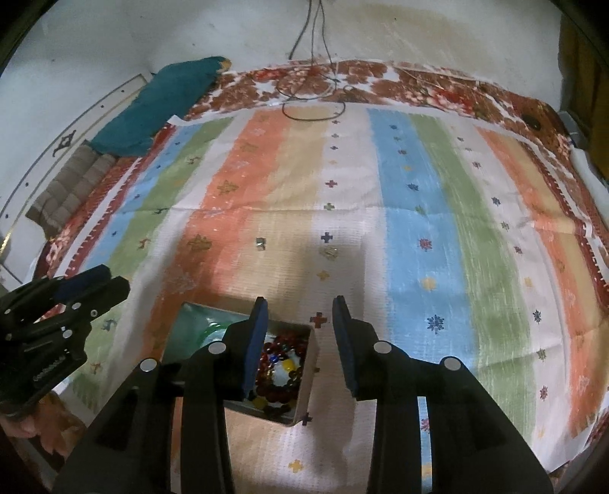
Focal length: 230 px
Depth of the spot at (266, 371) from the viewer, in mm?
226 millimetres

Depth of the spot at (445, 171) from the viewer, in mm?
377 millimetres

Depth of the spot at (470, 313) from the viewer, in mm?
231 millimetres

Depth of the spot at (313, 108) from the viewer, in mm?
562 millimetres

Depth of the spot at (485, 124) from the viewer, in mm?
490 millimetres

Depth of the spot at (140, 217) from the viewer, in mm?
402 millimetres

